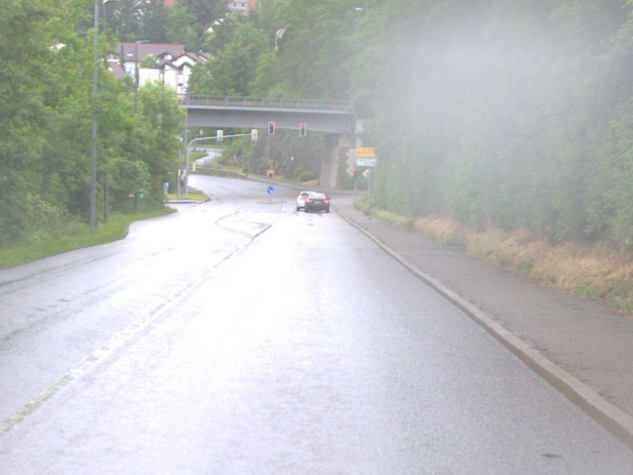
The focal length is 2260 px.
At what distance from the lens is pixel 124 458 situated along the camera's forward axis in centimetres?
1282

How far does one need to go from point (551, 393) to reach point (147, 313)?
11111 mm

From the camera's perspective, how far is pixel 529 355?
20.7 metres

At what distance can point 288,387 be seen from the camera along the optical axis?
1782cm

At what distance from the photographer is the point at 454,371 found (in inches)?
752

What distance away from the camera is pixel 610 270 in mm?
35832

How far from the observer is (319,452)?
44.0ft

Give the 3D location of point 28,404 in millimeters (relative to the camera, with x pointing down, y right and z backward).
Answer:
(1156, -2011, -15813)

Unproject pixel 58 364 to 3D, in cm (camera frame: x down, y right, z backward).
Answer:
(108, -221, -1937)

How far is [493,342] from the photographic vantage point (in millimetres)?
22206

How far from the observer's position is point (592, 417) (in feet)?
49.4

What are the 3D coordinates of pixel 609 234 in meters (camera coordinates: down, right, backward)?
(-0.05, 5.48, -42.13)

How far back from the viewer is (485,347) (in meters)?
21.5
